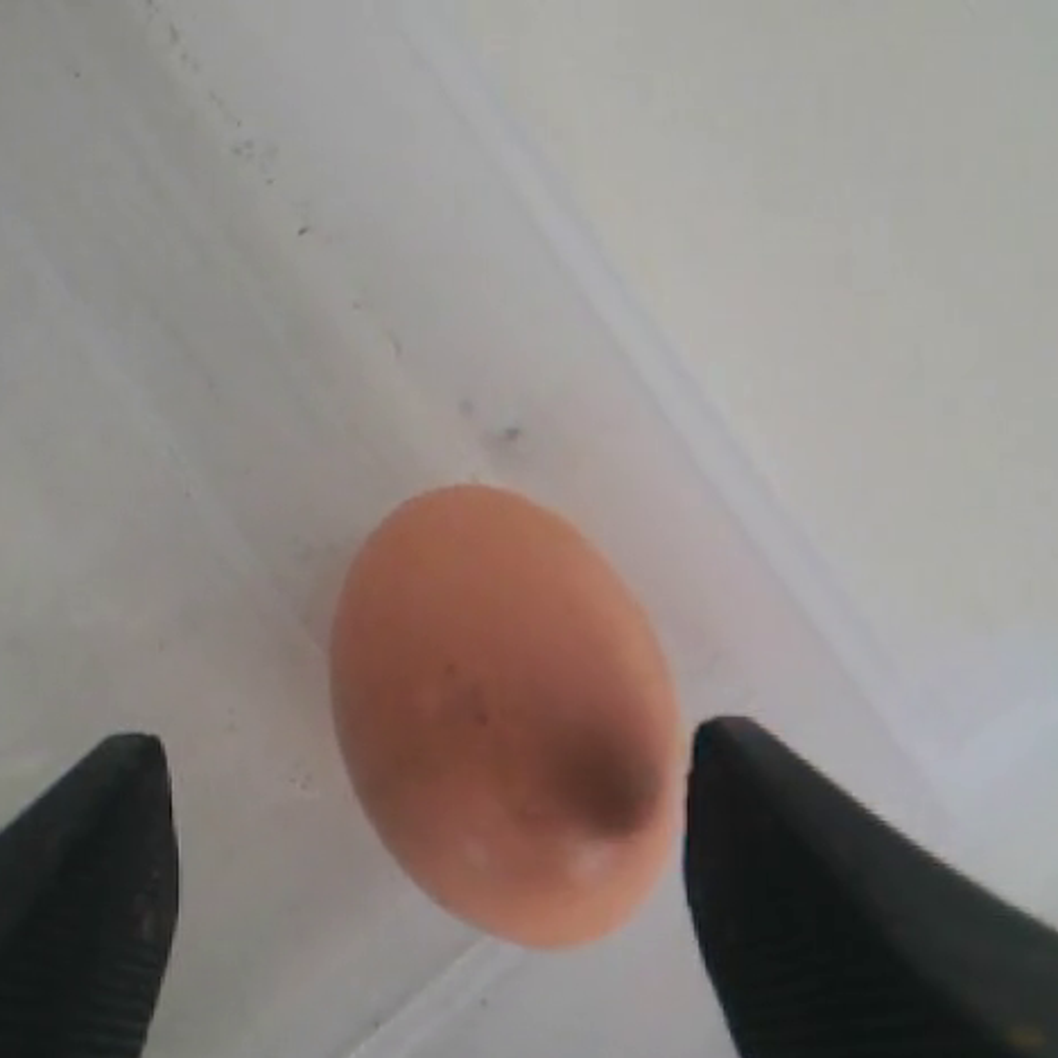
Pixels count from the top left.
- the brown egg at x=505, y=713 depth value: 12.7 cm
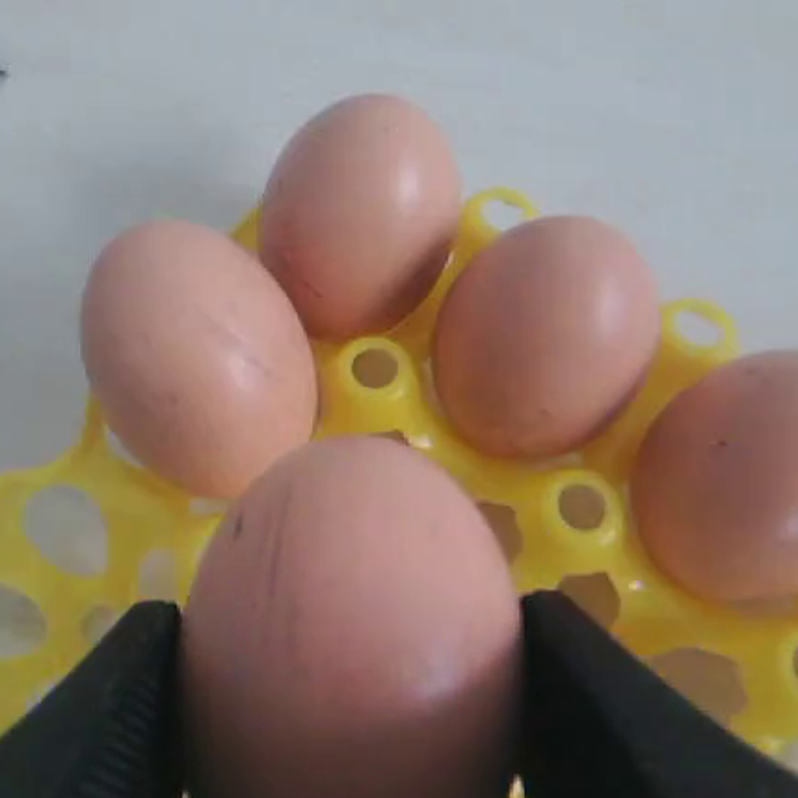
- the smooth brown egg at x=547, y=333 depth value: 16.1 cm
